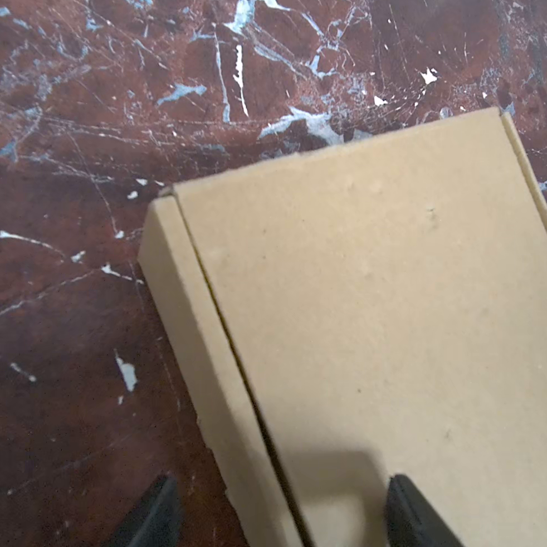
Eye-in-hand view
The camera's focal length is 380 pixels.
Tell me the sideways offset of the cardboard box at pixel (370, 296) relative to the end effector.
2.5 centimeters right

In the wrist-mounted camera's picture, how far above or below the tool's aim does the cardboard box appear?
3.6 centimeters up

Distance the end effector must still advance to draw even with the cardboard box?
3.2 centimeters

